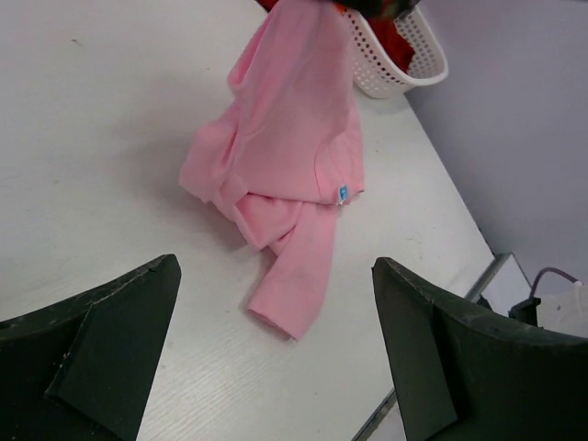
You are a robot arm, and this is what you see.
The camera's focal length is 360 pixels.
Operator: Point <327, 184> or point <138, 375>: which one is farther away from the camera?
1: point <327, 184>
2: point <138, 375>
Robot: 1
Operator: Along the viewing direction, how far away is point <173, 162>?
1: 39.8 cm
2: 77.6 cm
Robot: 1
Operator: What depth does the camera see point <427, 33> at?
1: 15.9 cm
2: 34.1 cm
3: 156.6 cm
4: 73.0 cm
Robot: 4
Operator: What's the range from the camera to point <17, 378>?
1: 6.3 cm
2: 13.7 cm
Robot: 1
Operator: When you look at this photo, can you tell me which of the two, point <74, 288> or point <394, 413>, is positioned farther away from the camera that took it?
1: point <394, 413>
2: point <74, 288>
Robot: 1
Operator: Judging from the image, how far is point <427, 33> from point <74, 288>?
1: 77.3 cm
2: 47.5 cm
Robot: 1
